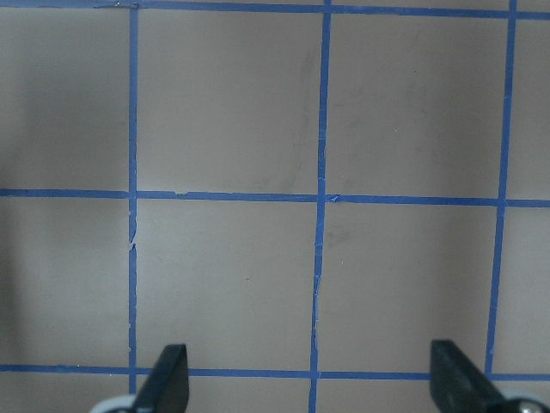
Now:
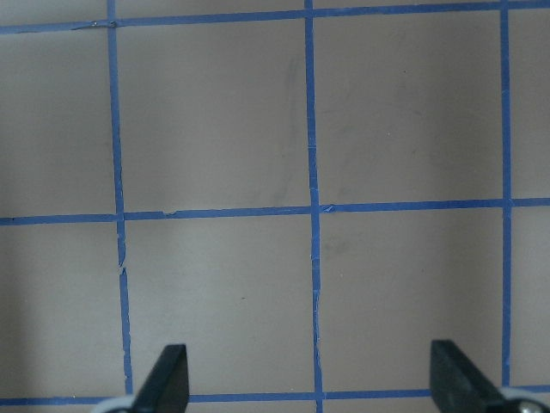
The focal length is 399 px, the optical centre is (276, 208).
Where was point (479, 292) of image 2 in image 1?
[469, 284]
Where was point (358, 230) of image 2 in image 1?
[361, 220]
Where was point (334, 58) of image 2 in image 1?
[349, 54]
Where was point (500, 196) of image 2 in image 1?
[495, 196]
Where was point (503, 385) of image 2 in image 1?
[486, 372]
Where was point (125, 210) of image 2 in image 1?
[137, 188]
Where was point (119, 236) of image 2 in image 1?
[130, 213]
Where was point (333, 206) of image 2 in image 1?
[338, 196]
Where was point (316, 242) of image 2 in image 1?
[320, 229]
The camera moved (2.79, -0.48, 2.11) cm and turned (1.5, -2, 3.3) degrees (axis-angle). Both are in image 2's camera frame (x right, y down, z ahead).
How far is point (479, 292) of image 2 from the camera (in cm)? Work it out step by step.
Match in image 1: (469, 284)
Lens distortion: small
Corrected for the turn = (469, 284) rotated by (-1.5, 2, -3.3) degrees = (492, 284)
Parallax in x = 492 - 479 = 13 px
Pixels from centre = 492 - 276 = 216 px
Depth = (focal length × move right - pixels from centre × move ahead) / parallax = (399 × 2.79 - 216 × 2.11) / 13 = (1113.21 - 455.76) / 13 = 657.45 / 13 = 50.6 cm
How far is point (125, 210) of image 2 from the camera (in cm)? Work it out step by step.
Match in image 1: (137, 188)
Lens distortion: small
Corrected for the turn = (137, 188) rotated by (-1.5, 2, -3.3) degrees = (152, 206)
Parallax in x = 152 - 125 = 27 px
Pixels from centre = 152 - 276 = -124 px
Depth = (focal length × move right - pixels from centre × move ahead) / parallax = (399 × 2.79 - (-124) × 2.11) / 27 = (1113.21 - (-261.64)) / 27 = 1374.85 / 27 = 50.9 cm
